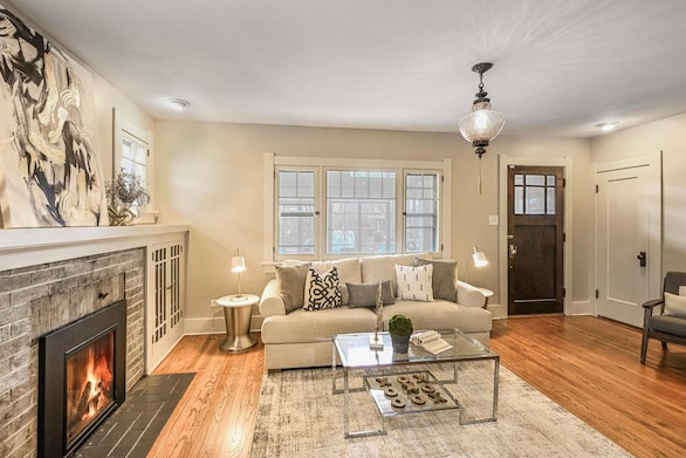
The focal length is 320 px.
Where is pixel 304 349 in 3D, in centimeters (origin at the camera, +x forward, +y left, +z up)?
(287, 35, -108)

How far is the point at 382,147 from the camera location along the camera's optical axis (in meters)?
4.16

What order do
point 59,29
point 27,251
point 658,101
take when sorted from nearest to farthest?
1. point 27,251
2. point 59,29
3. point 658,101

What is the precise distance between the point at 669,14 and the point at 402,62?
4.86 feet

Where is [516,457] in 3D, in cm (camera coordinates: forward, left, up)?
(183, -96, -127)

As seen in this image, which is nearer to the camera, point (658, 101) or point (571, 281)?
point (658, 101)

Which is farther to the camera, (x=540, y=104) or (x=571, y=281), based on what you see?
(x=571, y=281)

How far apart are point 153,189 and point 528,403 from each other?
411 centimetres

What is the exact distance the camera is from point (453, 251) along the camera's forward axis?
171 inches

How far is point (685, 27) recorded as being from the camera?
1987 millimetres

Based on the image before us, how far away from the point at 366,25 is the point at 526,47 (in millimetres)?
1118

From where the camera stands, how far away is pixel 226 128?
3.79 m

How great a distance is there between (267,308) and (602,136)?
4931 millimetres

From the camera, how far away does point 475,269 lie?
4.38m

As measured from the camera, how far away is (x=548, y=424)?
2.13 meters

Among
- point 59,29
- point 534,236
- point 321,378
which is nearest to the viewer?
point 59,29

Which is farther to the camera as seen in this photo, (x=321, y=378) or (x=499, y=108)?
(x=499, y=108)

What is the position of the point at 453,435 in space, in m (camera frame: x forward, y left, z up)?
(2.01, -0.68, -1.27)

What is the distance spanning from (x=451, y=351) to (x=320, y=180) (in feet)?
8.05

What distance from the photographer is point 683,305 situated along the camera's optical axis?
9.81ft

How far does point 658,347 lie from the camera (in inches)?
137

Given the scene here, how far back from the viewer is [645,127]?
13.1ft

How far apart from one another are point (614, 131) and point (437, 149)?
2.30 meters
